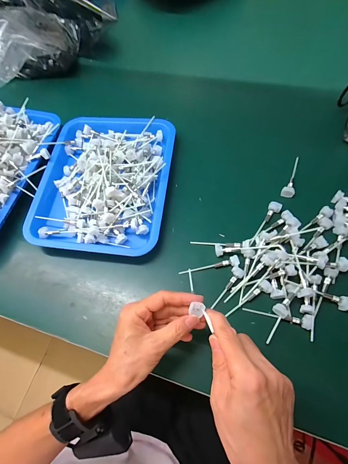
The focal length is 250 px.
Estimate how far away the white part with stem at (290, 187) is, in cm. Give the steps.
Endpoints: (299, 157), (281, 196)
True size: about 7.3 cm
Size in the image = sqrt((299 - 281)^2 + (196 - 157)^2) = 43 px
Depth = focal length * true size / size in the image = 250 * 7.3 / 43 = 42.4 cm
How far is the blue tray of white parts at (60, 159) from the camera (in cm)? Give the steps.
Endpoints: (24, 238), (174, 127)
True size: about 33.2 cm
Size in the image = sqrt((174 - 24)^2 + (238 - 127)^2) = 187 px
Depth = focal length * true size / size in the image = 250 * 33.2 / 187 = 44.4 cm
